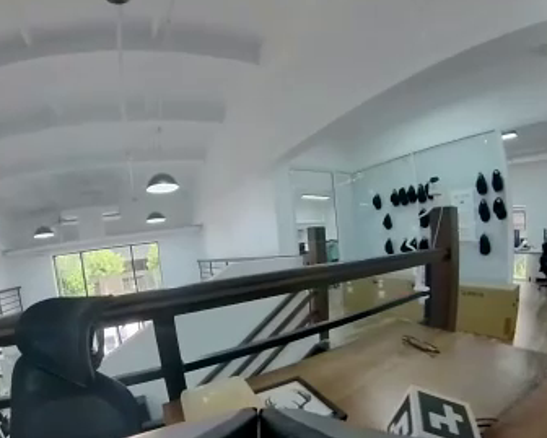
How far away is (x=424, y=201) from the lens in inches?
130.84

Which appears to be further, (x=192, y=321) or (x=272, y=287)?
(x=192, y=321)

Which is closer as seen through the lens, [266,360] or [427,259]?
[427,259]

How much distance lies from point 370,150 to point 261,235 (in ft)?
7.470

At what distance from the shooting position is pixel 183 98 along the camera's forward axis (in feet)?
12.610

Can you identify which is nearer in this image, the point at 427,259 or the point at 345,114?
the point at 427,259

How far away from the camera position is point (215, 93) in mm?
3924

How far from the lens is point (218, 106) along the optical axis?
4.297 metres

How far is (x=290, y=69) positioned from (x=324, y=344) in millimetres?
3022

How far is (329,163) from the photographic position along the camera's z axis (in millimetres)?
4203

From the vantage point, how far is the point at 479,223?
8.648 ft

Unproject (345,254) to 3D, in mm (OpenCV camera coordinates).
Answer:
(1257, 584, 4179)

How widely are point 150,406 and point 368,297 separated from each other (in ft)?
10.899

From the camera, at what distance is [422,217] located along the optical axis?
3.338m

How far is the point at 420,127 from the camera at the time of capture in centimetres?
319.4

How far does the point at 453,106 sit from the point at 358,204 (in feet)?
6.973

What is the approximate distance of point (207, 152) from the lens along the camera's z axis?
5.350 m

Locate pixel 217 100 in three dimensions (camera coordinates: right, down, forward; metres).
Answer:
(-0.897, -2.024, 4.096)

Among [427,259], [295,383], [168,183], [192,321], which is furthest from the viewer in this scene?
[168,183]

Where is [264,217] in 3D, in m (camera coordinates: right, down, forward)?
(-0.136, -0.030, 3.851)

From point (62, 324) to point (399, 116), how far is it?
394.4 centimetres

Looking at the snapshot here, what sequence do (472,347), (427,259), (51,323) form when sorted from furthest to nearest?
(427,259), (472,347), (51,323)

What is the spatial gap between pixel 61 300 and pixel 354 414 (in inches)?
27.04
